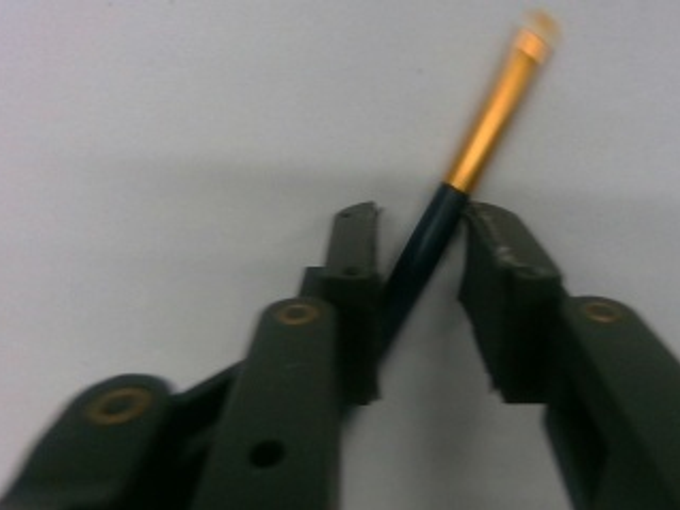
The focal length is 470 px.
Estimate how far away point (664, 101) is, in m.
0.104
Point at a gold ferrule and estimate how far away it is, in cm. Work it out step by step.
Location: (529, 52)
Endpoints: (460, 188), (536, 37)
Apparent size = √((536 - 460)² + (188 - 37)²) = 169 px
True size ≈ 3.7 cm
Depth = focal length · true size / apparent size = 470 · 3.7 / 169 = 10.3 cm
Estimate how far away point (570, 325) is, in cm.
6.8
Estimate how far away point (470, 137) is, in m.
0.105
